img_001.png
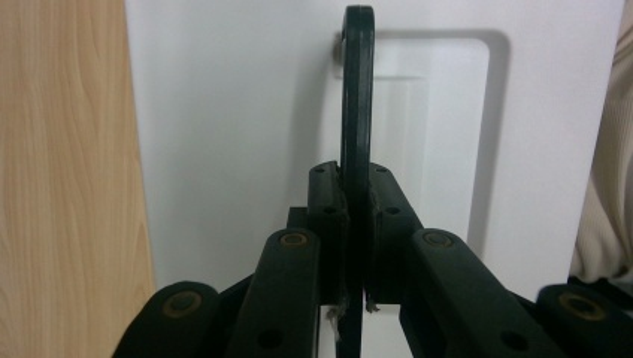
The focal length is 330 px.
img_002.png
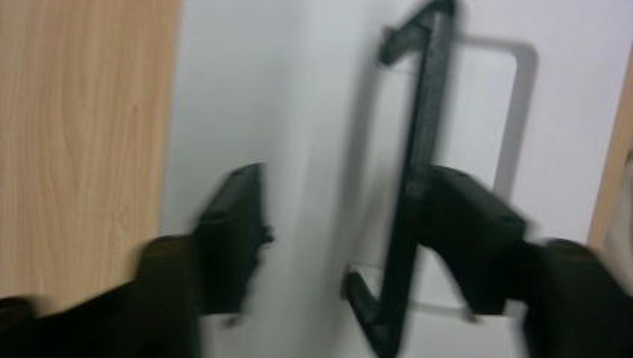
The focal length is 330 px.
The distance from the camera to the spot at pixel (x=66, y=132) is 11.5 inches.
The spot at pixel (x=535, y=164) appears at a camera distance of 10.1 inches.
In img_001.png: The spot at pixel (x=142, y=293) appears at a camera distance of 14.3 inches.
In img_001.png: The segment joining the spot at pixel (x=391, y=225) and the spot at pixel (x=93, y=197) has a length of 14.9 inches.
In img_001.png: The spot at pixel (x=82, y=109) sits 13.2 inches from the camera.
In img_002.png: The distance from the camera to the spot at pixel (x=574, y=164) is 10.0 inches.
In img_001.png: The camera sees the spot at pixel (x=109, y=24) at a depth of 12.6 inches.
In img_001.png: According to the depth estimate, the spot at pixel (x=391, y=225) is 3.1 inches from the camera.
